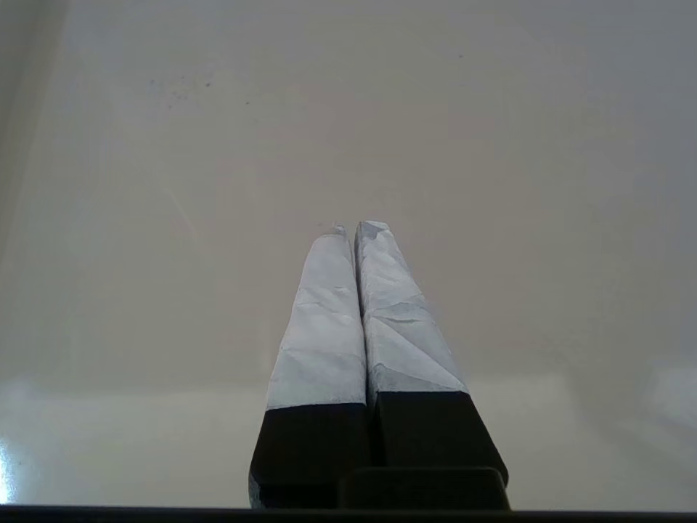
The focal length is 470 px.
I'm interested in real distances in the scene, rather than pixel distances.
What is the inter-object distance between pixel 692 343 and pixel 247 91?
0.824 feet

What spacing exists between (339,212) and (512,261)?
0.282 ft

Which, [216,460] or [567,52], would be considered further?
[567,52]

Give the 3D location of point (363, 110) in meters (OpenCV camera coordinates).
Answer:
(0.008, -0.083, 0.260)

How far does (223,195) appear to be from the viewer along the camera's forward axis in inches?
9.42

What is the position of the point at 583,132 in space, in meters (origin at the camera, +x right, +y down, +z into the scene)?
(0.122, -0.068, 0.258)

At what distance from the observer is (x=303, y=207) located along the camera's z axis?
0.238 meters

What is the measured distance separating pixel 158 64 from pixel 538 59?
21.8cm

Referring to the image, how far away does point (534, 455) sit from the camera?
200 millimetres

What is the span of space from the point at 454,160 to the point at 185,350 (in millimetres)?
164

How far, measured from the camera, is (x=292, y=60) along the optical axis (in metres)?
0.272

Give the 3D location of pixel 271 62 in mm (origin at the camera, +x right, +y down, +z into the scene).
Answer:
(-45, -116, 271)

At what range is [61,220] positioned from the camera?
23.2 centimetres

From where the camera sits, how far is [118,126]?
0.254 m

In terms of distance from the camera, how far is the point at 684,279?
0.755ft

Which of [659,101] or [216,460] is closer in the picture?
[216,460]

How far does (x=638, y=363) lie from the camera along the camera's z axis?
215mm

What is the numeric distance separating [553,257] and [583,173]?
0.165 ft

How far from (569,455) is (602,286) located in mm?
78

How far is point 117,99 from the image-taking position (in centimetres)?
26.1
